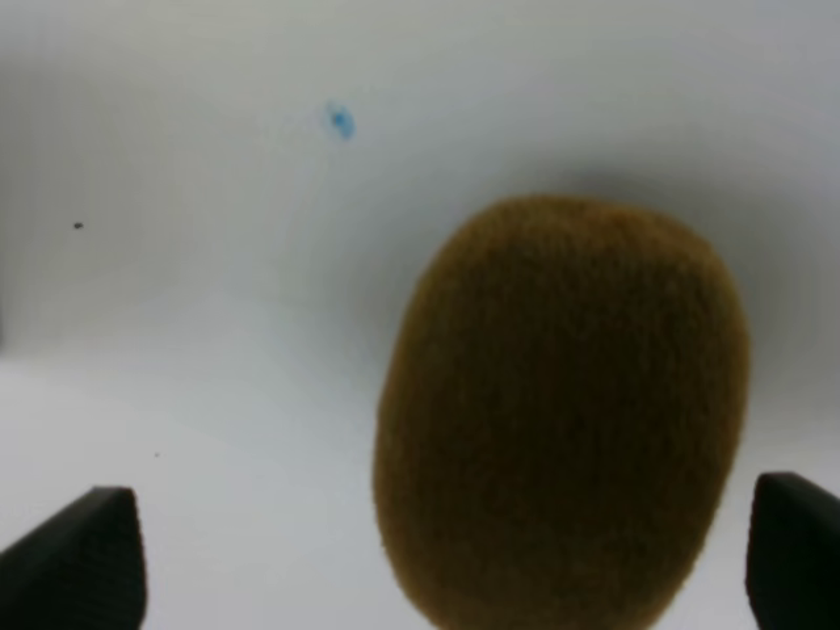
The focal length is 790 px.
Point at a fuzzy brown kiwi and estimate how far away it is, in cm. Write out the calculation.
Position in the image: (565, 400)
Edges: (380, 401), (738, 434)
Apparent size = √((738 − 380)² + (434 − 401)²) = 360 px
Actual size ≈ 5.3 cm
Depth = focal length × actual size ÷ apparent size = 790 × 5.3 ÷ 360 = 11.6 cm
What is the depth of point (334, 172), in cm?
15.1
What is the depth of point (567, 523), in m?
0.111
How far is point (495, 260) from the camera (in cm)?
10.8
